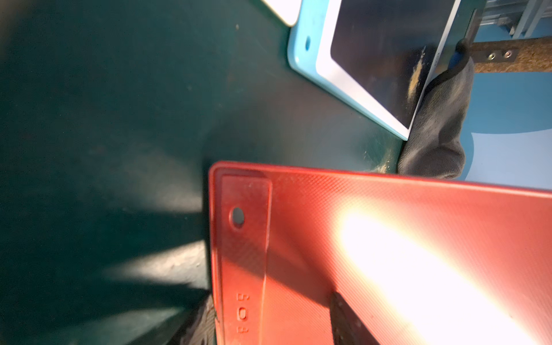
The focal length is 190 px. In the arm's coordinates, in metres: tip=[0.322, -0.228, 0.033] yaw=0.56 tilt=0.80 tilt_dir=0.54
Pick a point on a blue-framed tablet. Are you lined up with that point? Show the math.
Blue-framed tablet: pixel (365, 47)
Spot straight below the gripper: (273, 293)
Offset right in the image ≈ 0.092 m
Offset up in the image ≈ 0.103 m
Image right, in the arm's axes = (cos(yaw), sin(yaw)) = (cos(0.56), sin(0.56)) = (0.847, 0.531)
Image up, in the arm's axes = (-sin(yaw), cos(yaw)) = (-0.531, 0.847)
Move = offset right × image right + offset up × image up = 0.092 × (0.847, 0.531) + 0.103 × (-0.531, 0.847) = (0.023, 0.136) m
New position = tip + move = (0.322, -0.228) + (0.023, 0.136) = (0.345, -0.092) m
Distance to move = √(0.023² + 0.136²) = 0.138 m
Lined up (within 0.02 m)? 0.138 ≥ 0.02, so no
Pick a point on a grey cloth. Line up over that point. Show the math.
Grey cloth: pixel (432, 155)
Spot straight below the gripper: (273, 293)
Offset right in the image ≈ 0.299 m
Offset up in the image ≈ -0.005 m (as if seen from straight overhead; perspective puts the point's pixel above the landing spot)
Image right, in the arm's axes = (cos(yaw), sin(yaw)) = (cos(0.56), sin(0.56)) = (0.847, 0.531)
Image up, in the arm's axes = (-sin(yaw), cos(yaw)) = (-0.531, 0.847)
Move = offset right × image right + offset up × image up = 0.299 × (0.847, 0.531) + (-0.005) × (-0.531, 0.847) = (0.256, 0.155) m
New position = tip + move = (0.322, -0.228) + (0.256, 0.155) = (0.578, -0.073) m
Distance to move = √(0.256² + 0.155²) = 0.299 m
Lined up before the move (within 0.02 m)? 0.299 ≥ 0.02, so no
